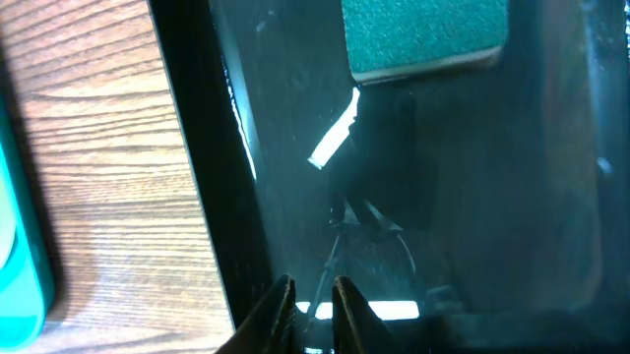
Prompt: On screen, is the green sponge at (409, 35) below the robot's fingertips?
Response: No

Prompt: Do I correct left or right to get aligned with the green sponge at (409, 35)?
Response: Right

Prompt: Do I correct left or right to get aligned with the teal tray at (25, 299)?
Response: Left

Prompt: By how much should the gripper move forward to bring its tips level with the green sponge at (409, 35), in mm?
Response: 55 mm

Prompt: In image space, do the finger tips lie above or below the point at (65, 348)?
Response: Above

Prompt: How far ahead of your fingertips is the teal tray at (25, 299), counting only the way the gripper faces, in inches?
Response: 3.8 in

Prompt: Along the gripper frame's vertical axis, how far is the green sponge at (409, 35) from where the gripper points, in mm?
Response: Up by 69 mm

